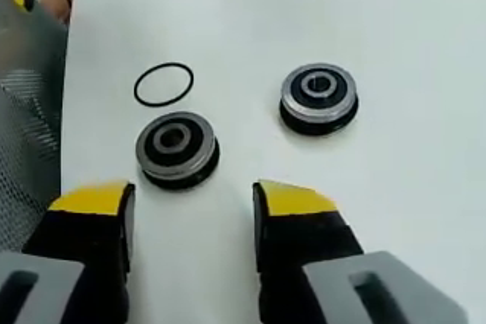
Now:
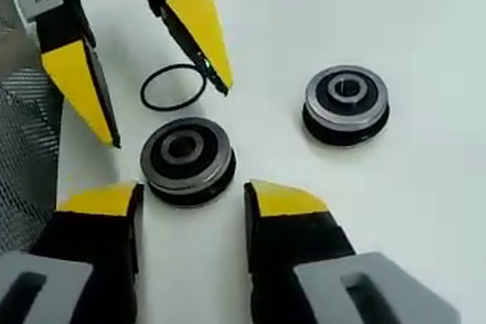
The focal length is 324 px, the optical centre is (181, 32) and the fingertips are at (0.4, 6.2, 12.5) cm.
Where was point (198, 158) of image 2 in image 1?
[186, 148]
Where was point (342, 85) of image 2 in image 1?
[314, 82]
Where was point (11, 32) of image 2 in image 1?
[6, 32]
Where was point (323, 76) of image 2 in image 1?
[297, 74]
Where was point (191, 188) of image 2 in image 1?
[180, 174]
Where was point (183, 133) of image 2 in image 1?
[172, 125]
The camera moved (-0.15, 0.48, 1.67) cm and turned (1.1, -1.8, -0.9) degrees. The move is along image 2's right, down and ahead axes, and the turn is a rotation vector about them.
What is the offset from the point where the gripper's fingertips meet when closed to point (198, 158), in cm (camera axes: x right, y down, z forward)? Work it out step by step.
Same point in image 1: (186, 148)
Lens distortion: small
Corrected for the turn = (186, 148) rotated by (-1.1, 1.8, 0.9) degrees = (194, 155)
Parallax in x = 194 - 198 = -4 px, too small to triangulate
Estimated depth ≈ 13.1 cm
Right of the camera ≈ 0.7 cm
Down from the camera ≈ 5.4 cm
Offset = (right, down, depth) - fingertips = (0.7, 5.4, 13.1) - (0.4, 6.2, 12.5) = (0.3, -0.8, 0.6) cm
Between the fingers? maybe
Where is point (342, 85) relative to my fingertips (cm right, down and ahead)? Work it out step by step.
Same point in image 1: (314, 82)
Lens distortion: too large to triangulate
Estimated depth ≈ 14.3 cm
Right of the camera ≈ 7.8 cm
Down from the camera ≈ 2.6 cm
Offset = (right, down, depth) - fingertips = (7.8, 2.6, 14.3) - (0.4, 6.2, 12.5) = (7.4, -3.6, 1.8) cm
Between the fingers? no
